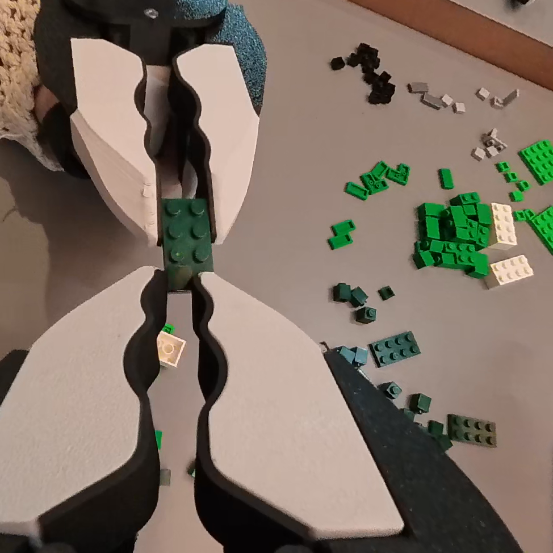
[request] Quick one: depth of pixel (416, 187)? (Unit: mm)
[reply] It's roughly 376mm from the lens.
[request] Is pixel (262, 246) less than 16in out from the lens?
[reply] yes
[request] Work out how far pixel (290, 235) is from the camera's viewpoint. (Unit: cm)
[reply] Pixel (290, 235) sits about 31.9cm away.
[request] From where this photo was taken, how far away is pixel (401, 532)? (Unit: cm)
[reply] It's 6.6cm away.
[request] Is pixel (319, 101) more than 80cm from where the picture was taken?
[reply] no
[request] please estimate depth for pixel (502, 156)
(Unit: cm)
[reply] It's about 42.1cm away.
